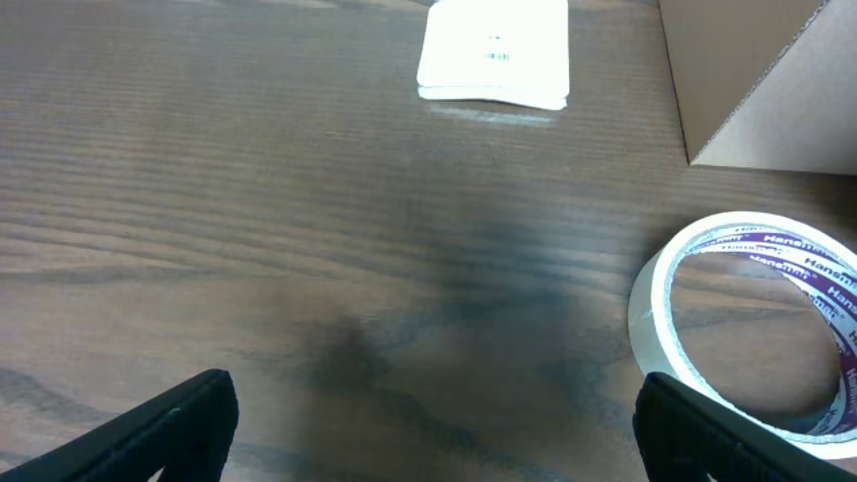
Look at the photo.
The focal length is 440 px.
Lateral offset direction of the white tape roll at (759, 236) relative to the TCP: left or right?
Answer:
Hmm, right.
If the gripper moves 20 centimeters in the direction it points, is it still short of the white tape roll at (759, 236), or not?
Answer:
no
